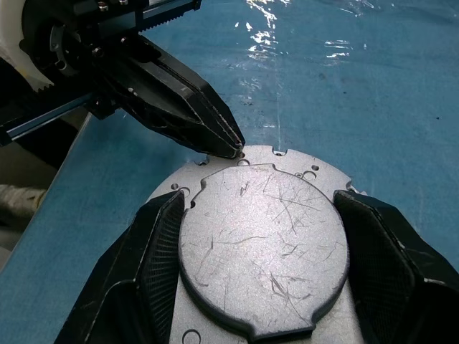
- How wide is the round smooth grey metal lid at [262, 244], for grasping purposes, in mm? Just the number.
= 49
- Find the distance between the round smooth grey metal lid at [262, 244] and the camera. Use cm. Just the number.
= 8.3
